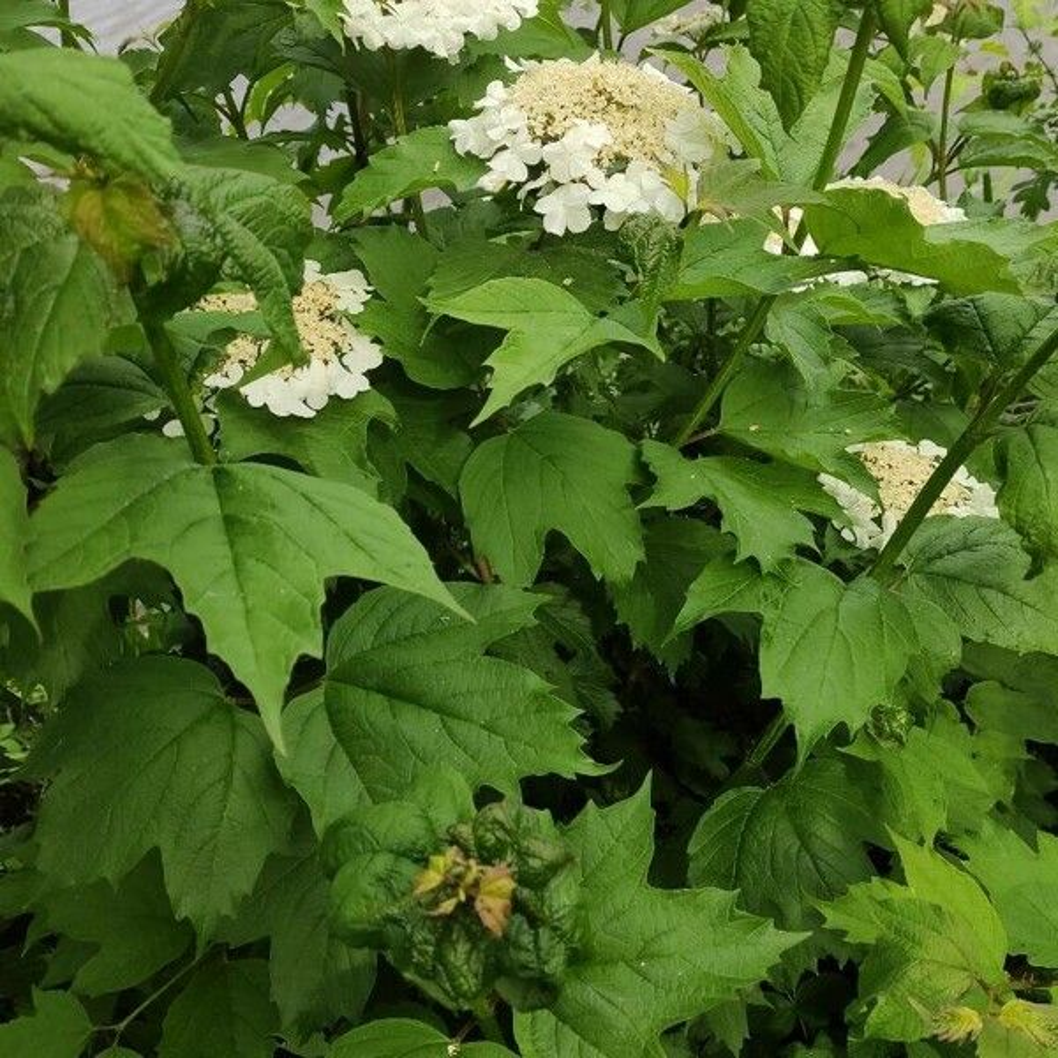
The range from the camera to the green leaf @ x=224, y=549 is 428 mm.
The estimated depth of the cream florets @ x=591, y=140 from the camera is 544 mm.
